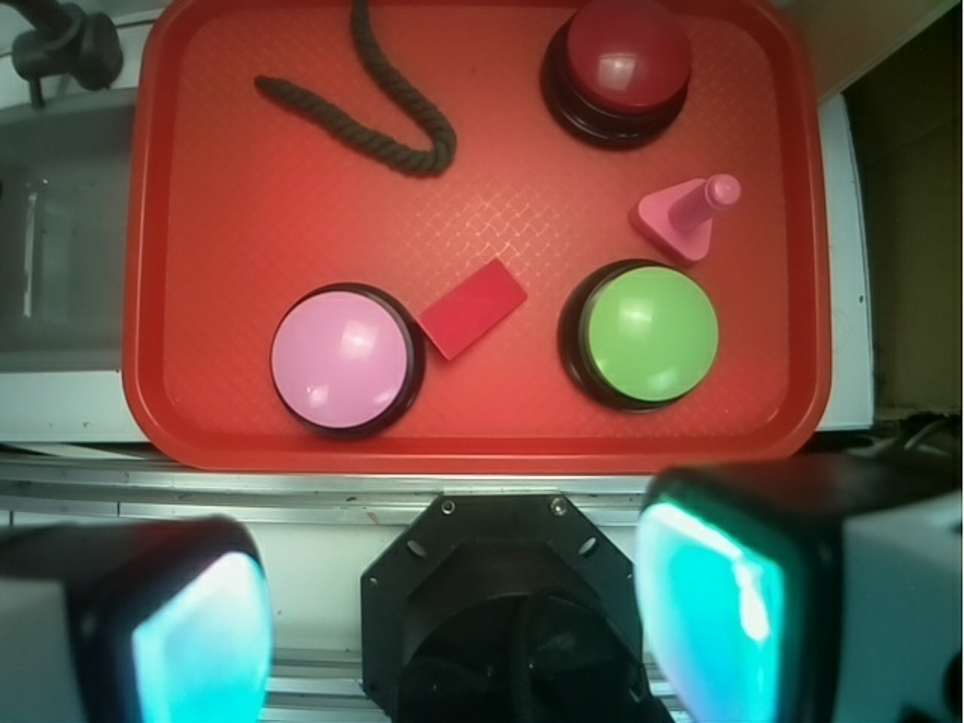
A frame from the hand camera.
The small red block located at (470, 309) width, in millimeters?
30
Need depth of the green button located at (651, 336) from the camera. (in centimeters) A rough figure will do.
26
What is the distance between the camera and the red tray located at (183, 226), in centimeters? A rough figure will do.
29
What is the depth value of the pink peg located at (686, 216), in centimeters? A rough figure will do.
26
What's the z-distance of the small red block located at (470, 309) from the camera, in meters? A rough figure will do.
0.28
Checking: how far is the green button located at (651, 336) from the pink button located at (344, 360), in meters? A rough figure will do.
0.16
